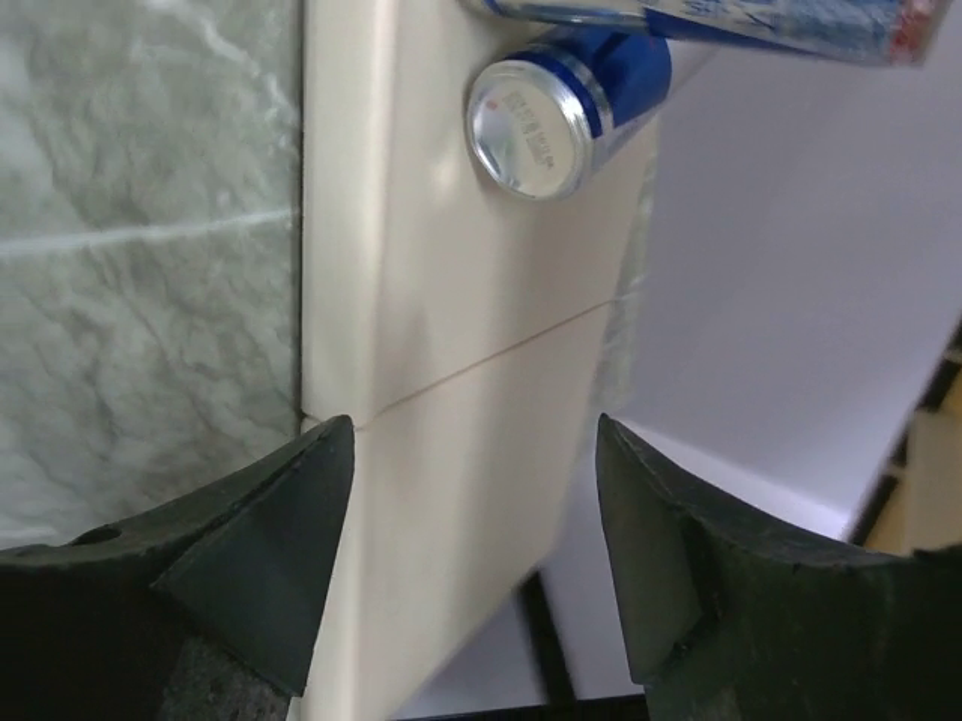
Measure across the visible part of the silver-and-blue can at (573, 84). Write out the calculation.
Real size ≈ 4.8 cm
Endpoints: (531, 42), (627, 139)
Size in the image = sqrt((627 - 531)^2 + (139 - 42)^2) = 136 px
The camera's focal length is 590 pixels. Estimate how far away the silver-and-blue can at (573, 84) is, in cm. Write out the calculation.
Depth = focal length * real size / size in the image = 590 * 4.8 / 136 = 20.8 cm
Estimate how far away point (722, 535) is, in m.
0.07
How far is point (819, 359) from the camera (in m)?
0.51
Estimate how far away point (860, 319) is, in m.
0.47
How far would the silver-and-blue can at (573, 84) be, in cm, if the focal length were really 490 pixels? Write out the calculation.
Depth = focal length * real size / size in the image = 490 * 4.8 / 136 = 17.3 cm
